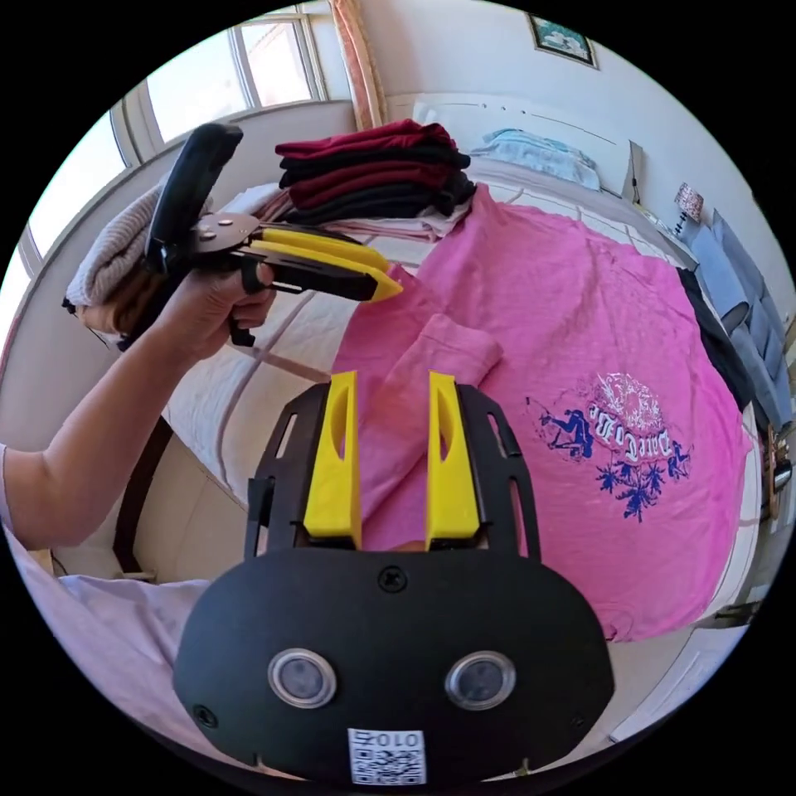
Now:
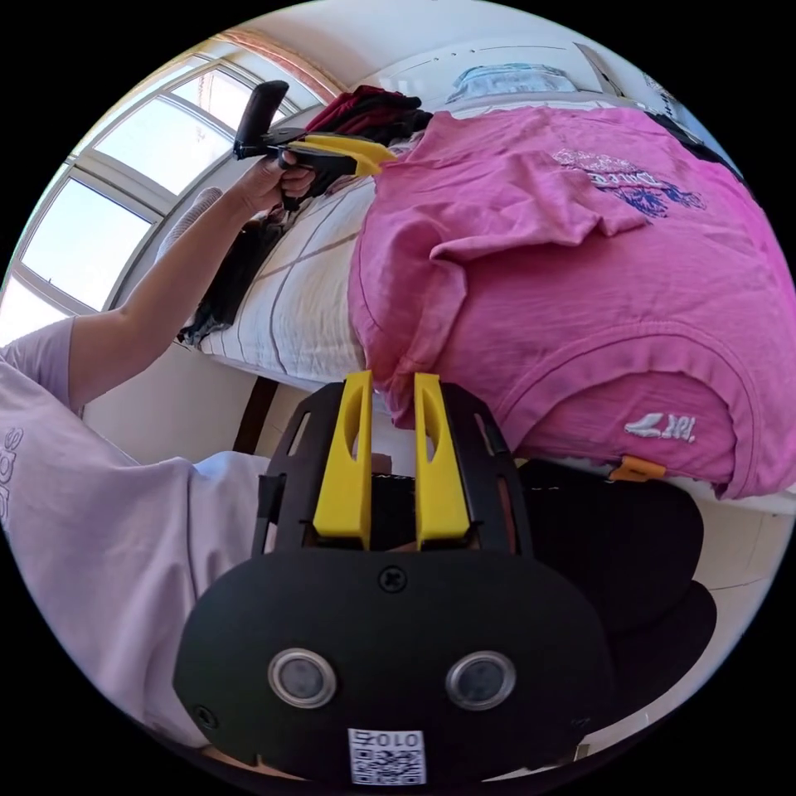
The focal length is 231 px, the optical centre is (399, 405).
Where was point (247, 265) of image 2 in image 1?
hidden
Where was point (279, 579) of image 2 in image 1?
on the gripper
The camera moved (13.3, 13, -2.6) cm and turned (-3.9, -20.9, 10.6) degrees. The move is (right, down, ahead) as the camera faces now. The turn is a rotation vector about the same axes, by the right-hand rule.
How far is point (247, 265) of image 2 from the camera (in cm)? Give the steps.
Match in image 1: hidden, so can't triangulate
Estimated depth ≈ 43.5 cm
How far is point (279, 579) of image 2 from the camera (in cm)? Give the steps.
Match in image 1: it moves with the camera, so can't triangulate
Estimated depth ≈ 4.2 cm
